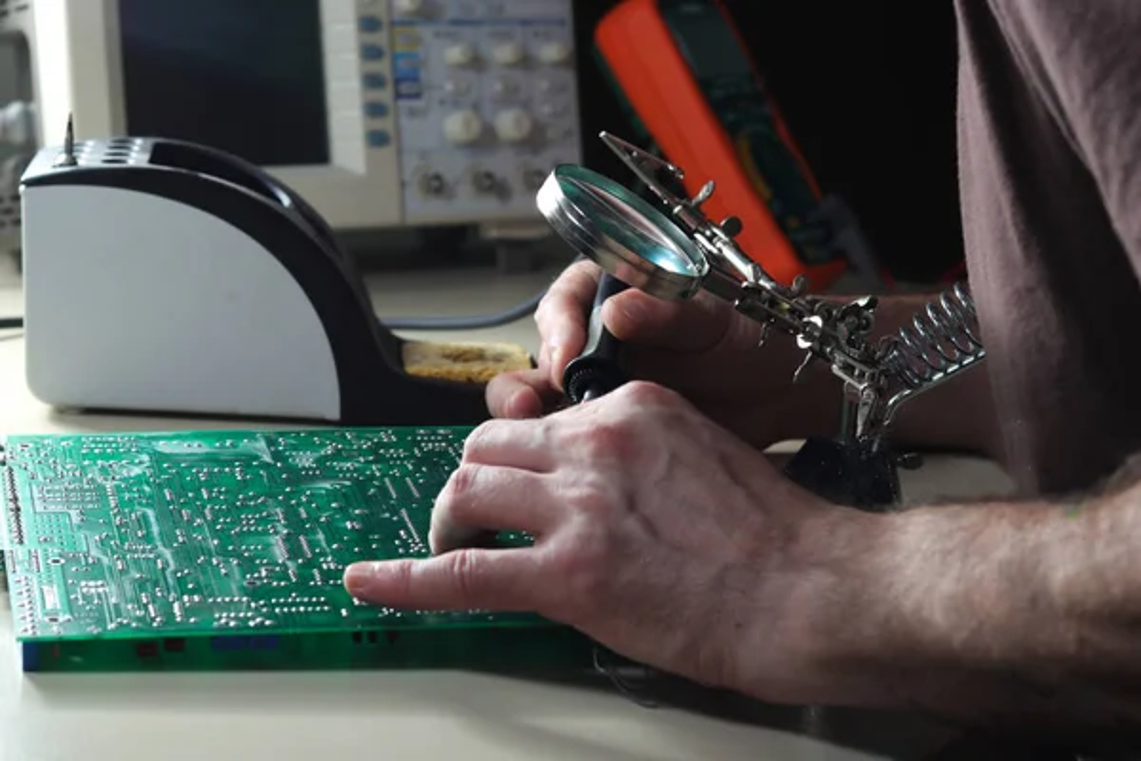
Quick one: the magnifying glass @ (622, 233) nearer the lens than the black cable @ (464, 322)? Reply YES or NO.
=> YES.
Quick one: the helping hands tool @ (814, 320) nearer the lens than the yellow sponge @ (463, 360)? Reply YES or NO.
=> YES.
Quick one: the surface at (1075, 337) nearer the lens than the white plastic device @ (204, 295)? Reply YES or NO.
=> YES.
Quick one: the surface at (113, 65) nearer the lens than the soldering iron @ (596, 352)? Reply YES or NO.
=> NO.
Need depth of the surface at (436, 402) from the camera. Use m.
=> The camera is 1.084 m from the surface at (436, 402).
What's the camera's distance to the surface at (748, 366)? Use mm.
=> 1020 mm.
